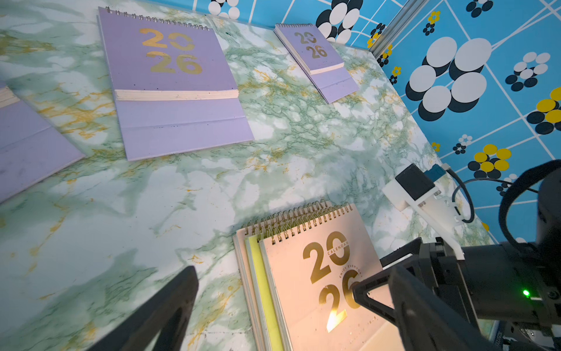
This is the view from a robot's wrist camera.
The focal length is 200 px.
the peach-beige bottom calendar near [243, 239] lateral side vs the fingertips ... Left.
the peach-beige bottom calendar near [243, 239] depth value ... 22.3 cm.
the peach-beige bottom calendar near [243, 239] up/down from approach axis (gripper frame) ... Down 8.3 cm.
